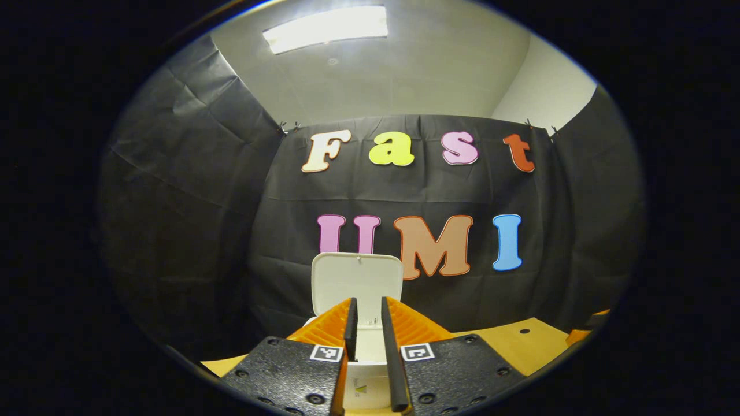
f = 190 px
[request] If I'm looking through this camera, how far away is the spot at pixel x=325, y=79?
(A) 615 centimeters
(B) 376 centimeters
(C) 140 centimeters
(D) 229 centimeters
[reply] C
[request] If I'm looking through this camera, how far away is the spot at pixel x=482, y=151?
(A) 38 centimeters
(B) 75 centimeters
[reply] B
[request] If I'm looking through this camera, how far away is the spot at pixel x=267, y=332?
(A) 71 centimeters
(B) 153 centimeters
(C) 33 centimeters
(D) 15 centimeters
[reply] A
[request] If I'm looking through this camera, how far away is the spot at pixel x=413, y=162?
(A) 177 centimeters
(B) 82 centimeters
[reply] B
[request] If I'm looking through this camera, how far away is the spot at pixel x=502, y=247?
(A) 28 centimeters
(B) 63 centimeters
(C) 42 centimeters
[reply] B
[request] If I'm looking through this camera, how far away is the spot at pixel x=437, y=335?
(A) 33 centimeters
(B) 15 centimeters
(C) 7 centimeters
(D) 71 centimeters
[reply] C
